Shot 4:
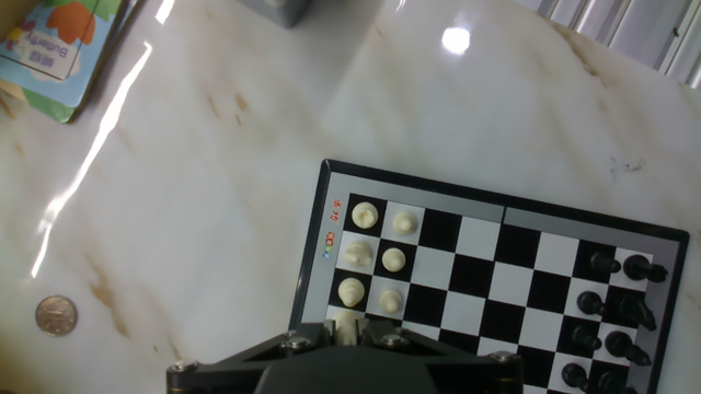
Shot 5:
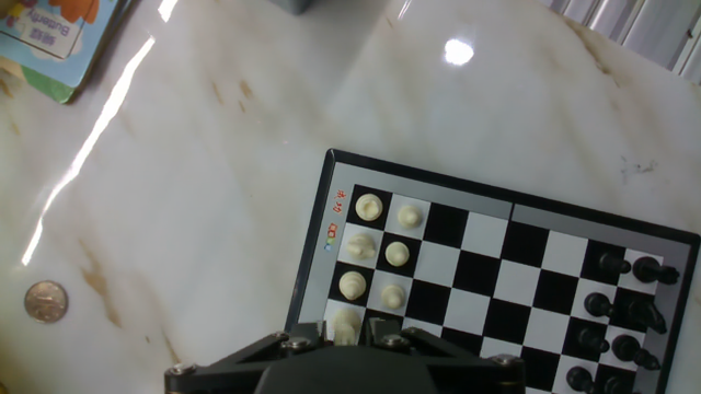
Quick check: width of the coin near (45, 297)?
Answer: 26 mm
